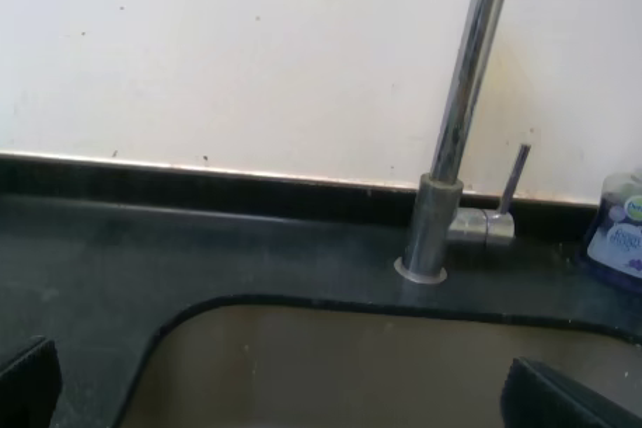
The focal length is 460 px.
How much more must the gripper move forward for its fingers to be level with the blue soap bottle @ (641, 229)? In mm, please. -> Looking down the gripper's axis, the fingertips are behind the blue soap bottle @ (641, 229) by 285 millimetres.
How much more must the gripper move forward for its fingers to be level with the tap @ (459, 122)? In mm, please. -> Looking down the gripper's axis, the fingertips are behind the tap @ (459, 122) by 297 millimetres.
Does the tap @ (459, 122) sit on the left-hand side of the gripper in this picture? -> nope
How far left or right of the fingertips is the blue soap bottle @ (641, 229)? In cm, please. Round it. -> Centering the tool tip on the blue soap bottle @ (641, 229) calls for a sideways translation of 32 centimetres to the right.
